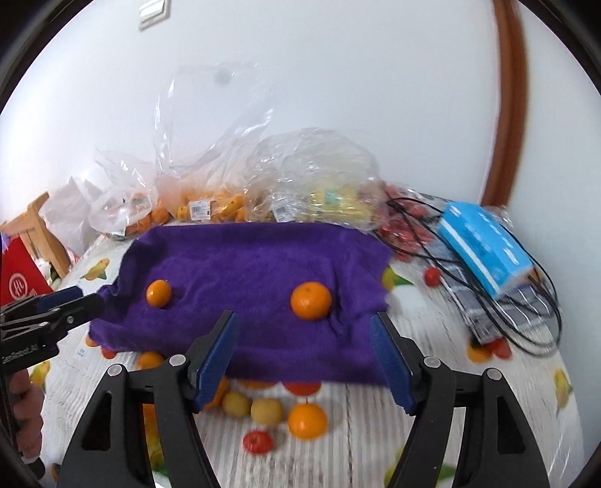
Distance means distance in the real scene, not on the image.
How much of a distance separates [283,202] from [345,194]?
0.092 meters

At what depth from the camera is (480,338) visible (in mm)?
189

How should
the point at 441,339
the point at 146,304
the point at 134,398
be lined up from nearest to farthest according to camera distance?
the point at 134,398, the point at 441,339, the point at 146,304

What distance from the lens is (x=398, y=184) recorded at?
1.548 ft

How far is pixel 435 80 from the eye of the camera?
1.031 ft

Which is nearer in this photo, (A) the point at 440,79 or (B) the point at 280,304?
(B) the point at 280,304

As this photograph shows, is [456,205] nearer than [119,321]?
No

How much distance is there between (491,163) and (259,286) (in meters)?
0.585

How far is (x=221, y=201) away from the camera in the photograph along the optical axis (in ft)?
1.254

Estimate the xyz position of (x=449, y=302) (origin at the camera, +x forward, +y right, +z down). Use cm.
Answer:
(25.8, 19.0, 6.2)

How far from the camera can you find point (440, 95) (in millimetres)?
334

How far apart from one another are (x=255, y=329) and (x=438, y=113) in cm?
52.1

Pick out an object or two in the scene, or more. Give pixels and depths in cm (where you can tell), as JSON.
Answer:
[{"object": "towel", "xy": [255, 263], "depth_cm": 31.5}, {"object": "red box", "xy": [21, 282]}, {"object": "blue box", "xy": [485, 248], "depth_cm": 24.2}, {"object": "red tomato", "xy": [257, 442], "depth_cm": 13.1}]

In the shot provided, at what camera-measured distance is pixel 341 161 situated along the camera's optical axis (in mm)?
224

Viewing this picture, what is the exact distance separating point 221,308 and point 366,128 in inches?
16.38

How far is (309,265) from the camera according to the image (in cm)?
31.1

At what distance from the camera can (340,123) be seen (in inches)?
15.82

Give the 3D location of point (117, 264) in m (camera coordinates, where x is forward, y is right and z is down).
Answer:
(0.319, -0.343, 0.016)
